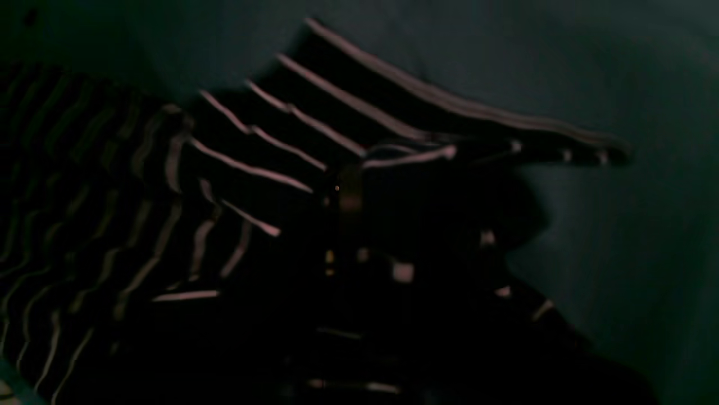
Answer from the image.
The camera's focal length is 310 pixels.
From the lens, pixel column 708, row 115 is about 6.6 in away.
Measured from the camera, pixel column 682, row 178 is 6.5 in away.
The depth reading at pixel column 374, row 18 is 7.7 in.
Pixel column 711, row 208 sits 6.4 in from the camera.
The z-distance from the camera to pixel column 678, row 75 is 6.7 in.
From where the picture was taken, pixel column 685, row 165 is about 6.6 in away.
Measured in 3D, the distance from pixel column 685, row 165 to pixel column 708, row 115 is 1.2 in.
